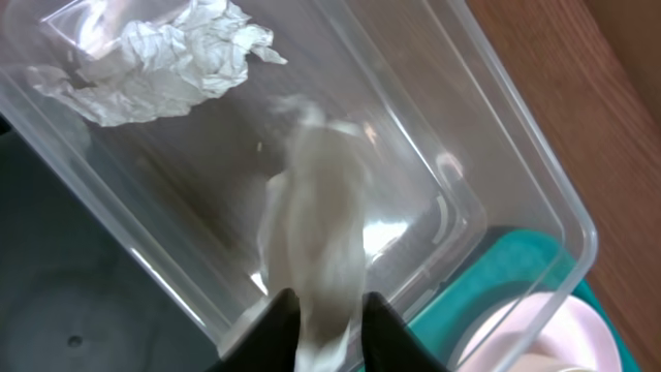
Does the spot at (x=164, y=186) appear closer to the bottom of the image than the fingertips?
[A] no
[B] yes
A
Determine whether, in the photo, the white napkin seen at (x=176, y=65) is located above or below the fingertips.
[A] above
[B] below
A
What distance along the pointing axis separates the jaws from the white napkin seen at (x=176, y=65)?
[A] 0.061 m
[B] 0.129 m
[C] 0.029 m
B
